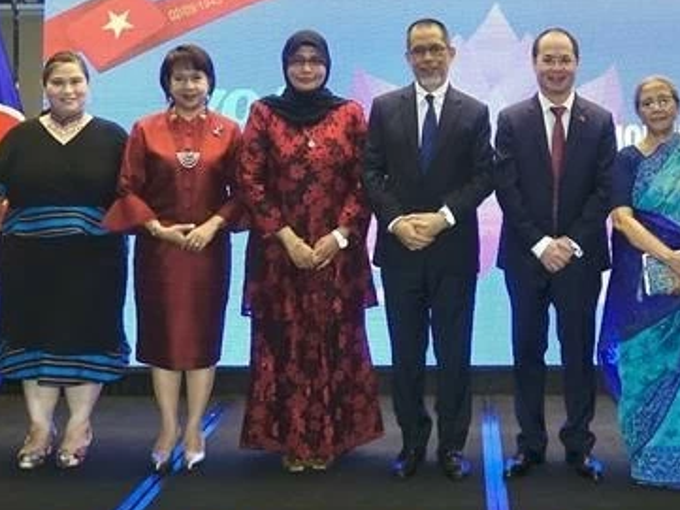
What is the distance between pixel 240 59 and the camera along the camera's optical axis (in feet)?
16.1

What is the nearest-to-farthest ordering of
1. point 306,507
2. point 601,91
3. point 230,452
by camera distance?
point 306,507 → point 230,452 → point 601,91

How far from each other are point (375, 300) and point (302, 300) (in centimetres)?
26

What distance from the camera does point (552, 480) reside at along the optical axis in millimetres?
3359

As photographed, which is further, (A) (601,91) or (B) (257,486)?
(A) (601,91)

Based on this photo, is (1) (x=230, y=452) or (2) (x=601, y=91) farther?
(2) (x=601, y=91)

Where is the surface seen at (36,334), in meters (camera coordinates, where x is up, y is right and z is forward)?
(-0.26, -1.00, 3.65)

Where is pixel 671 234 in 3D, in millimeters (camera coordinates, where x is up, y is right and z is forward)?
(62, 1014, 3243)

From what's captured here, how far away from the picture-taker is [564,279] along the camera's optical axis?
3367mm

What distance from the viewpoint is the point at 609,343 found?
3.41 metres

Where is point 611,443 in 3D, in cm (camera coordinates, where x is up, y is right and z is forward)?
(-70, 100, 396)

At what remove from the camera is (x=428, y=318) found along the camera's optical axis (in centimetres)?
354

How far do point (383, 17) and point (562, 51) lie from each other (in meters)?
1.66

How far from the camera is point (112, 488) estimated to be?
11.2ft

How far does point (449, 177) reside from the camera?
3.42 meters

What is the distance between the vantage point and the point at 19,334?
144 inches

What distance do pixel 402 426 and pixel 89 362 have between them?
1061 mm

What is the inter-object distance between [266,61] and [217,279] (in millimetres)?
1583

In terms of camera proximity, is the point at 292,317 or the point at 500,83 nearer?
the point at 292,317

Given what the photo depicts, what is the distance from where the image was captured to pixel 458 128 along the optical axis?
341 centimetres

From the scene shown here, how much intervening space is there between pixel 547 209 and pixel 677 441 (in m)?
0.81

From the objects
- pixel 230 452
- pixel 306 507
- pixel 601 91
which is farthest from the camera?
pixel 601 91

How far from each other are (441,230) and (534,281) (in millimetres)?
336
